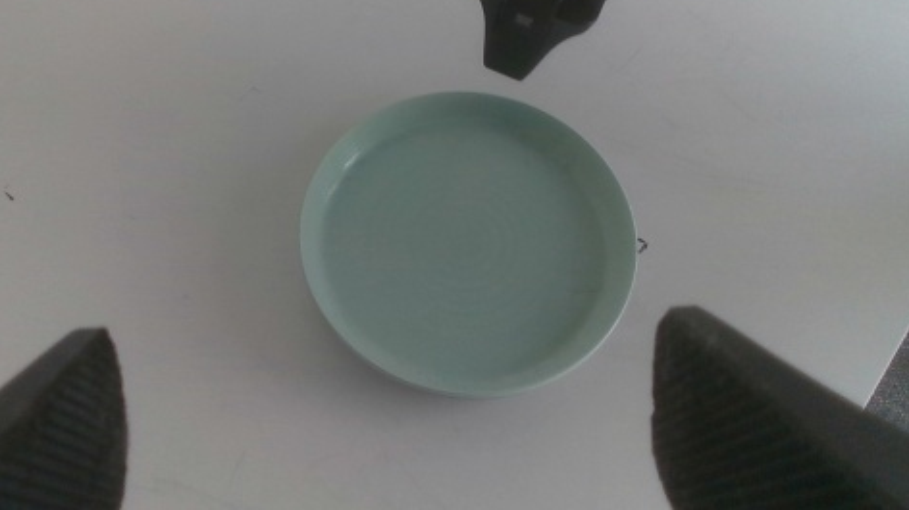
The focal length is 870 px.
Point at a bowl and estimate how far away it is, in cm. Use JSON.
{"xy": [472, 241], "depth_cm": 51.2}
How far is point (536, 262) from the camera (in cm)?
50.1
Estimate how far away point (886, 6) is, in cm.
57.8
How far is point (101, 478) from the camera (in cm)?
10.9
